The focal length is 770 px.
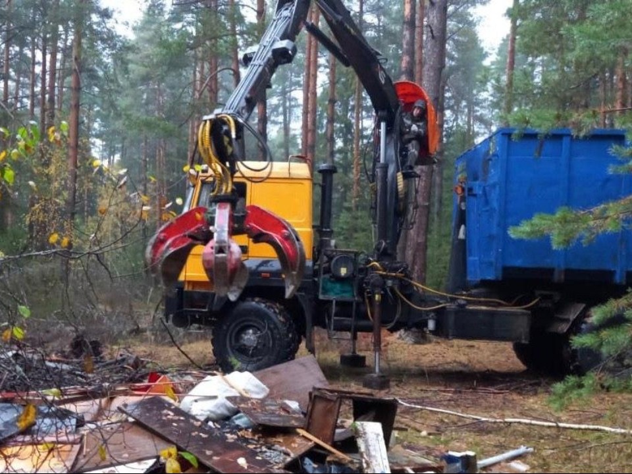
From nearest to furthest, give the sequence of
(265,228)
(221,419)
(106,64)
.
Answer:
(265,228) → (221,419) → (106,64)

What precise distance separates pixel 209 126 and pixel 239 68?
1842cm

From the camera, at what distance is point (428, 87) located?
583 inches

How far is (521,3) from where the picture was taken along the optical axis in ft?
62.0

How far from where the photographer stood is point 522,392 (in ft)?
32.5

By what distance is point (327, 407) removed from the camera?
5.99 m

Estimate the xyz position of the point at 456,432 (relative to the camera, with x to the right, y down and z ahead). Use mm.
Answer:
(1342, 1864, 7363)

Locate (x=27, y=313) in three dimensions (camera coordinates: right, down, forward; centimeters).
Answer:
(-185, 49, 494)

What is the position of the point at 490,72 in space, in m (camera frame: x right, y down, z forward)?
(5.75, -5.43, 25.38)

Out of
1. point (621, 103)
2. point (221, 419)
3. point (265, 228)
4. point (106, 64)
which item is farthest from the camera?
point (106, 64)

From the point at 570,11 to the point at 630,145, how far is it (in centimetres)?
996

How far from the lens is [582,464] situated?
6.13 m

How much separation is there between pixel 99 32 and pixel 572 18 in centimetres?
1402

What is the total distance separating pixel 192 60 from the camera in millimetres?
26688

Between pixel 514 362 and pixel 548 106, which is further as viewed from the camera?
pixel 548 106

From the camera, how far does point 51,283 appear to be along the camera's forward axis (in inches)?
699

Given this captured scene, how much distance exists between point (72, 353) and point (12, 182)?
573 centimetres

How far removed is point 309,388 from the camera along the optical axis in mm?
7566

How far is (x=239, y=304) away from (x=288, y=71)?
44639mm

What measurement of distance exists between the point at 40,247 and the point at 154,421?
45.3 feet

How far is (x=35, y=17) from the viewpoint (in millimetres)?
23812

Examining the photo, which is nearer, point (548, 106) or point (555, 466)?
point (555, 466)

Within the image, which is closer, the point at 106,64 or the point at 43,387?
the point at 43,387
